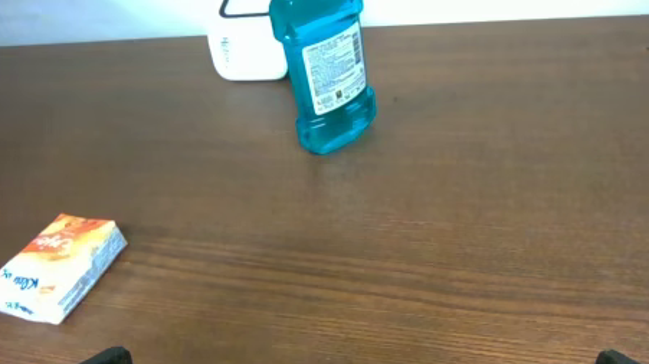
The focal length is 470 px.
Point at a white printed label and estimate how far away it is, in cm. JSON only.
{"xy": [333, 58], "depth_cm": 36.0}
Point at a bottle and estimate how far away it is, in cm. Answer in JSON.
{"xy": [317, 3], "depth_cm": 33.0}
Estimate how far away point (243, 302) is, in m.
0.296
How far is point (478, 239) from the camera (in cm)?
31.1
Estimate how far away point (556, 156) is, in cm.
36.4
